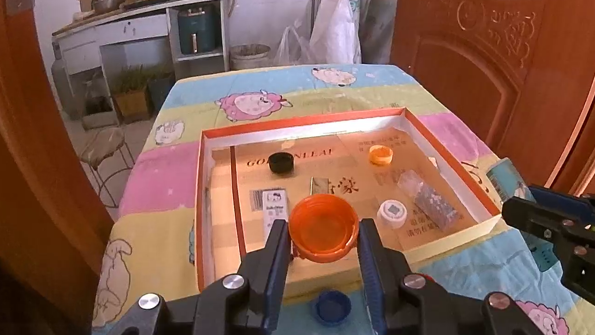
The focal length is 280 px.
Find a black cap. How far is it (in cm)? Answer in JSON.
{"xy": [279, 162], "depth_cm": 33.0}
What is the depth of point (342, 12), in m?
1.343
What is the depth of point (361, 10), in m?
1.610
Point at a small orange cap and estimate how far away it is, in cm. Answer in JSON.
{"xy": [380, 153], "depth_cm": 36.2}
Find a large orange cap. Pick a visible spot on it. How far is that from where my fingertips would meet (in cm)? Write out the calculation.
Where the fingertips would meet: pixel (324, 228), depth ≈ 13.1 cm
Large orange cap: pixel (323, 228), depth ≈ 12.1 cm
Ahead = object depth - fingertip depth = 12.1 - 13.1 = -1.0 cm
Right of the fingertips ≈ -0.1 cm
Down from the fingertips ≈ -0.2 cm
Total distance = sqrt(ahead^2 + right^2 + down^2) = sqrt((-1.0)^2 + (-0.1)^2 + (-0.2)^2) = 1.0 cm
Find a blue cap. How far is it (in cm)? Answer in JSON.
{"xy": [329, 307], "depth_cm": 20.4}
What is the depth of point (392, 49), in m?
1.125
